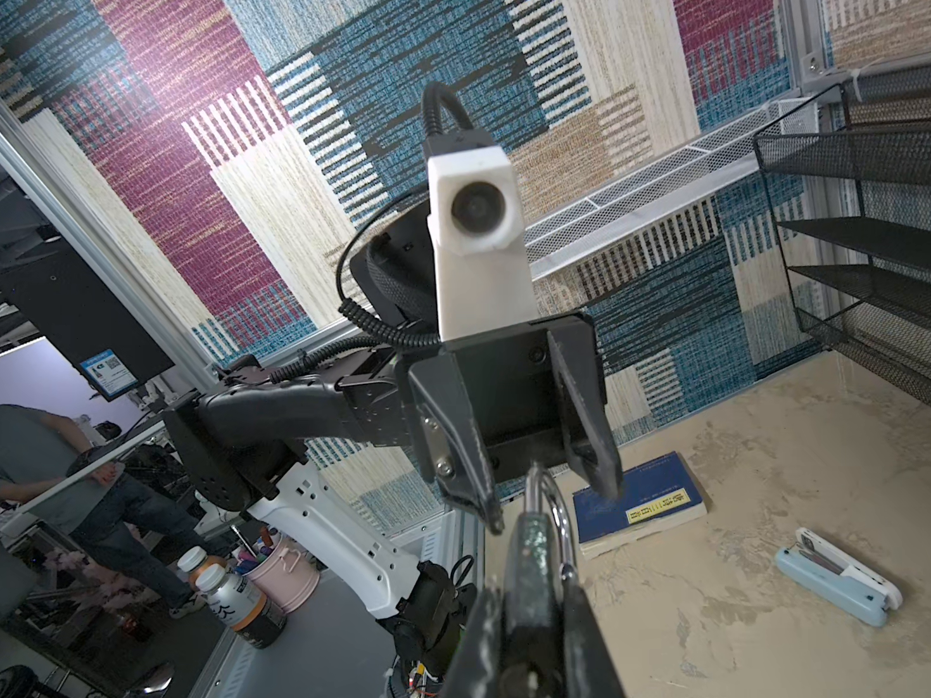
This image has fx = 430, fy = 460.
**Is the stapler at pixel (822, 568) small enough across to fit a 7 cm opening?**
Yep.

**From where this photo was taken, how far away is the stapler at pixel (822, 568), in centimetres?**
44.7

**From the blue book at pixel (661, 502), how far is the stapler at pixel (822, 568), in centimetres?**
21.3

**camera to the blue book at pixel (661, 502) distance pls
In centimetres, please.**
62.6

